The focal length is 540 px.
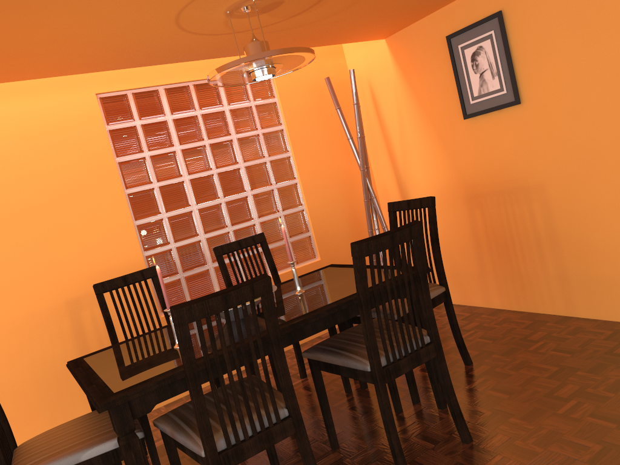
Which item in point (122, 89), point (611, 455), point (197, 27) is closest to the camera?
point (611, 455)

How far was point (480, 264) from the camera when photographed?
3155 mm

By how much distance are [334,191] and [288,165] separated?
1.22ft

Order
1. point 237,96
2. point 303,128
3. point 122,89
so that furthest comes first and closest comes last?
point 303,128 > point 237,96 > point 122,89

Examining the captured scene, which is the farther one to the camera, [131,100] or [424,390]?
[131,100]

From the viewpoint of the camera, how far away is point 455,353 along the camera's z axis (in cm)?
265

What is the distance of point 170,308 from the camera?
1339 millimetres

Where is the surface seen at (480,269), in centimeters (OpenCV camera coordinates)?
(100, 22, 317)

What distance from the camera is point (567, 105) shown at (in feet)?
8.06

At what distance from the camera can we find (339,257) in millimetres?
3585

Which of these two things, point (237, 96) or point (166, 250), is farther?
point (237, 96)

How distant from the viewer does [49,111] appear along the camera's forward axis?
2712 millimetres

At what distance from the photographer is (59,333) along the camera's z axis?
8.86ft

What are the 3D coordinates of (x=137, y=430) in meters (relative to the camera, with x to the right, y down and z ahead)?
(-0.54, 0.61, 1.67)

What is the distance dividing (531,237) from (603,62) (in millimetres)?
920

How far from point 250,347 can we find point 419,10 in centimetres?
213

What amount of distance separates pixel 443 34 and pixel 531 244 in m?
1.23

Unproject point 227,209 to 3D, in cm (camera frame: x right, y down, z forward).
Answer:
(-49, -14, 320)

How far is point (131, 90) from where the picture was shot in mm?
2946

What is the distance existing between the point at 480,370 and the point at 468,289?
3.13 ft

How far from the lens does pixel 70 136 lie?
2.76 metres

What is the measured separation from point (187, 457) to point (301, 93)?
7.40ft

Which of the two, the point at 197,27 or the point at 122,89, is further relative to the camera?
the point at 122,89
